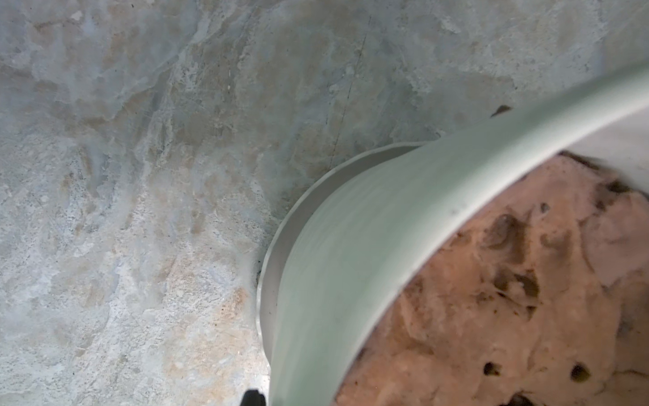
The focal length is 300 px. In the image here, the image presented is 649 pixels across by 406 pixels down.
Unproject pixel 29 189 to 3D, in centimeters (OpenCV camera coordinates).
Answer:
(-21.7, -1.0, 19.4)

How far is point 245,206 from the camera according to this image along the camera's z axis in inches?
8.51

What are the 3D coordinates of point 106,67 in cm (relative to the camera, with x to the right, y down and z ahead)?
(-15.4, -9.0, 20.1)

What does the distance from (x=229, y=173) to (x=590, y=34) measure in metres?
0.27

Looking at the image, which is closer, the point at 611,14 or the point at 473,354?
the point at 473,354

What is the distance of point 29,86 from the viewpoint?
0.19 m

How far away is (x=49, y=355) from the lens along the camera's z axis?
7.77 inches

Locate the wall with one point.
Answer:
(344,262)

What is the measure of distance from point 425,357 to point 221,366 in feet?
0.56

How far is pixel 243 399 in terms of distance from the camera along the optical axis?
8.0 cm

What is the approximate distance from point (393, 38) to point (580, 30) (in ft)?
0.42

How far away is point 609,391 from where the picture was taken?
0.394 feet

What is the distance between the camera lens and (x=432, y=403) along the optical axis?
11.3 centimetres

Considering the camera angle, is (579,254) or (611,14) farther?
(611,14)

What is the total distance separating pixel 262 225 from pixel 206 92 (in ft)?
0.32

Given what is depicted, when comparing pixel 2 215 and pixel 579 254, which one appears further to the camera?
pixel 2 215

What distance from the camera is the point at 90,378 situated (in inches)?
7.96

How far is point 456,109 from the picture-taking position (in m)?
0.24
